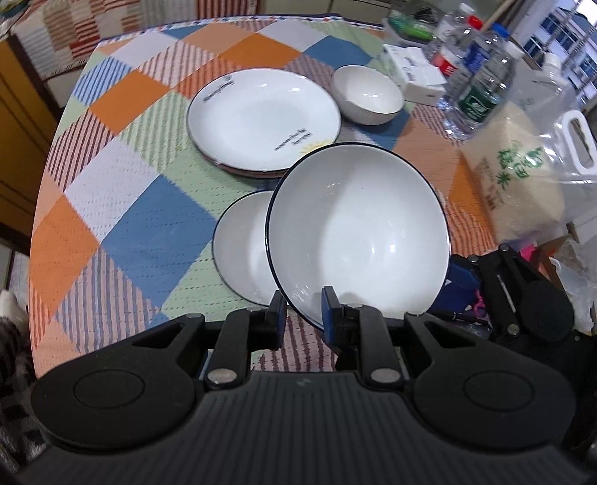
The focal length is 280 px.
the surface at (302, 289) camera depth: 16.9 centimetres
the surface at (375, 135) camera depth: 41.8 centimetres
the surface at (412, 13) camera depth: 49.3 centimetres
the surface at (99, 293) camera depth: 26.3 centimetres
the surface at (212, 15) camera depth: 99.0 centimetres
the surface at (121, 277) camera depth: 27.7 centimetres
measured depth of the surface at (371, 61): 50.5 centimetres
